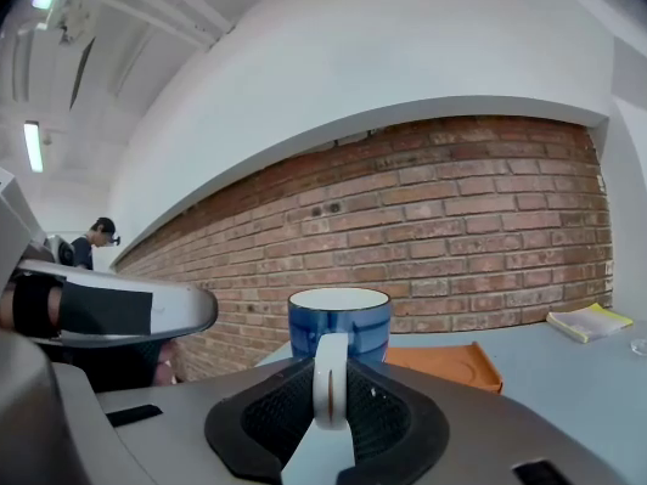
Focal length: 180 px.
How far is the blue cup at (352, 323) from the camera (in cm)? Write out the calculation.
Real size ≈ 7.0 cm
Edge pixels: (289, 320), (390, 325)
Apparent size = √((390 − 289)² + (325 − 320)²) = 101 px
Distance from the camera = focal length × real size ÷ apparent size = 180 × 7.0 ÷ 101 = 12.5 cm
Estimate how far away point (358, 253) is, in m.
0.585
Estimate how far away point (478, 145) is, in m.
0.406
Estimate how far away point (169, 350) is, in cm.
9.0
